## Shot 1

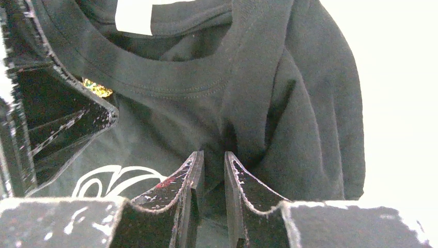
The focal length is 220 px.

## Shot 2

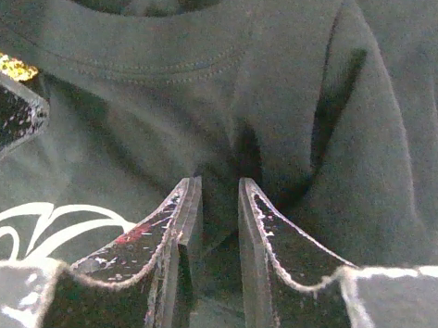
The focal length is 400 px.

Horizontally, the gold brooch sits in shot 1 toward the left.
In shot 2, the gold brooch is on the left.
